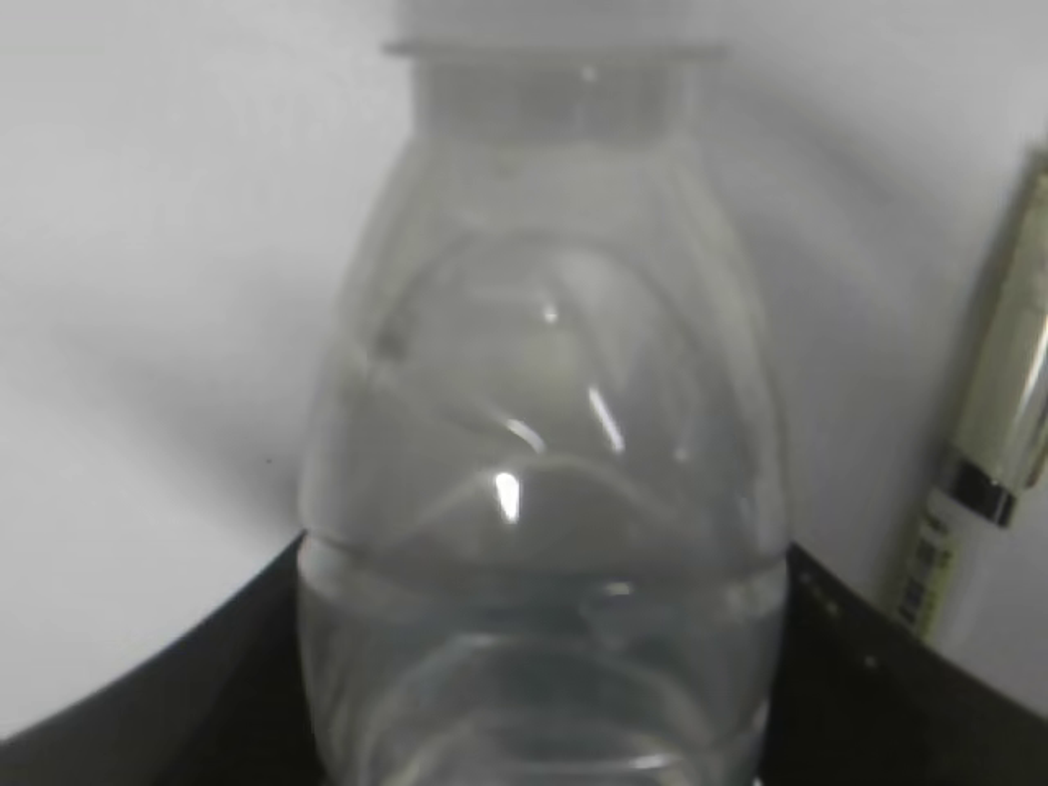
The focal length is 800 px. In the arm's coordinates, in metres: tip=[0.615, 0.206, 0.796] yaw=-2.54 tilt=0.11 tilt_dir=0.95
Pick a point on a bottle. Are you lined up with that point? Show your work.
Bottle: pixel (467, 385)
Where the gripper would land: (550, 538)
Error right in the picture ~ -0.014 m
Error up in the picture ~ 0.025 m
Picture right, in the arm's axes = (cos(yaw), sin(yaw)) = (cos(-2.54), sin(-2.54)) = (-0.824, -0.566)
Picture up, in the arm's axes = (-sin(yaw), cos(yaw)) = (0.566, -0.824)
Move = error right * picture right + error up * picture up = -0.014 * (-0.824, -0.566) + 0.025 * (0.566, -0.824) = (0.026, -0.013) m
New position = tip + move = (0.615, 0.206) + (0.026, -0.013) = (0.641, 0.193) m
Length of the move = sqrt(0.026**2 + (-0.013)**2) = 0.029 m
Lined up (within 0.02 m)? 0.029 >= 0.02, so no
